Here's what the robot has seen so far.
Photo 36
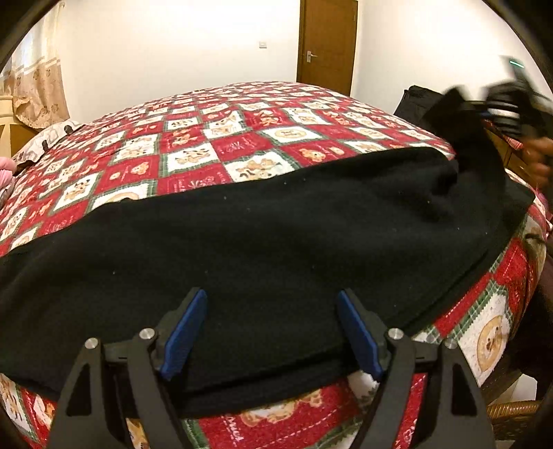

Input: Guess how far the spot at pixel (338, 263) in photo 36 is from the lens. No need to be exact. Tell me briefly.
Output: Close to 13 cm.
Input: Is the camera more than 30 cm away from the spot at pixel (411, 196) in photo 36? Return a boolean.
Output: False
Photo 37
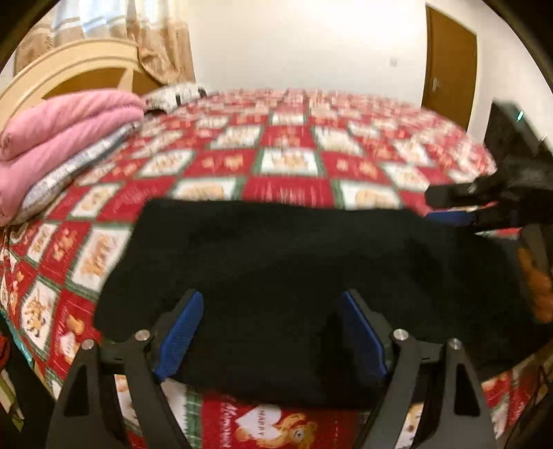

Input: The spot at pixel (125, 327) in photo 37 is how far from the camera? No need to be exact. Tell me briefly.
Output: 10 cm or so.
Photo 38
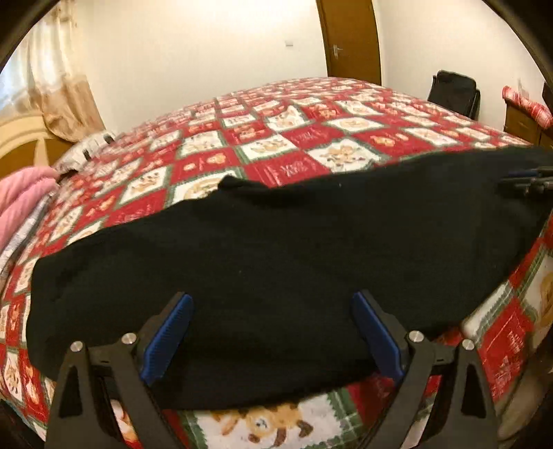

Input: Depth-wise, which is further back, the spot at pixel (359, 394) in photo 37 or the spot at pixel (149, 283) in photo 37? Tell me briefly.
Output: The spot at pixel (149, 283) in photo 37, by depth.
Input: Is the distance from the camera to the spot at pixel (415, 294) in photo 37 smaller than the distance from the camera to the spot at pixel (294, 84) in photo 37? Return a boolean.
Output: True
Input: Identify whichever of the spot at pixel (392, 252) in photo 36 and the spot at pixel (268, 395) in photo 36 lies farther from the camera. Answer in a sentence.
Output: The more distant is the spot at pixel (392, 252) in photo 36.
